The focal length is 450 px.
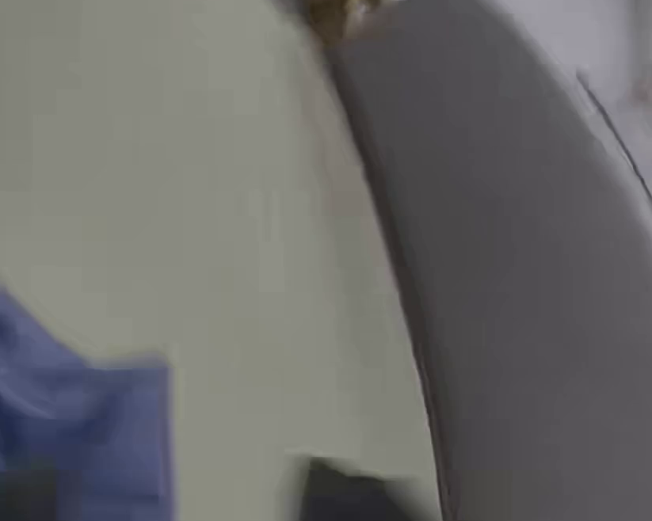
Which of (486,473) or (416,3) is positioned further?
(416,3)

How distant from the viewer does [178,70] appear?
478 millimetres

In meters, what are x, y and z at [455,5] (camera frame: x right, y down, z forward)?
(0.387, -0.659, 1.073)

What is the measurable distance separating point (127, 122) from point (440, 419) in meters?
0.68

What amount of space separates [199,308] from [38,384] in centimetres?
16.4

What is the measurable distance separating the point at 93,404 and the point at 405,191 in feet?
2.73

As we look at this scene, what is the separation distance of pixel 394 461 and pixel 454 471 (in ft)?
0.57

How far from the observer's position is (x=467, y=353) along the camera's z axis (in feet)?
2.55

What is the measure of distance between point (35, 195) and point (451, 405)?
720 mm

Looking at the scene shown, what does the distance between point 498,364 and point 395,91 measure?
0.68 metres

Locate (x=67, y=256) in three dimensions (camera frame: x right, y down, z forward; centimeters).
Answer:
(-15.8, -0.3, 24.6)

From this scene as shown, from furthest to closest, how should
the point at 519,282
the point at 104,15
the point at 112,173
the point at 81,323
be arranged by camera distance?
the point at 519,282 → the point at 104,15 → the point at 112,173 → the point at 81,323

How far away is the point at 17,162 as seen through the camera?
232 mm

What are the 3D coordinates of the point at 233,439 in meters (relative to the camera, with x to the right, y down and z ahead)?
(-0.066, 0.139, 0.326)

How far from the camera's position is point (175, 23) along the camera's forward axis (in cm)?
52.7

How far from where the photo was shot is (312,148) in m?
0.81

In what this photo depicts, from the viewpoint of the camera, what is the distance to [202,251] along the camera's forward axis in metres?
0.38

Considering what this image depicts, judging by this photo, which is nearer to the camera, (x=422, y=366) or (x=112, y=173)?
(x=112, y=173)

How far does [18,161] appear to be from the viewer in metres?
0.23

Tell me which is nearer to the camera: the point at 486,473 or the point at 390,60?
the point at 486,473

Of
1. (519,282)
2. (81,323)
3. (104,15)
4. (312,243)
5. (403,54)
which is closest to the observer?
(81,323)

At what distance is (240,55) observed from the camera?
2.296 ft

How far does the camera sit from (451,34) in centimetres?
104.5
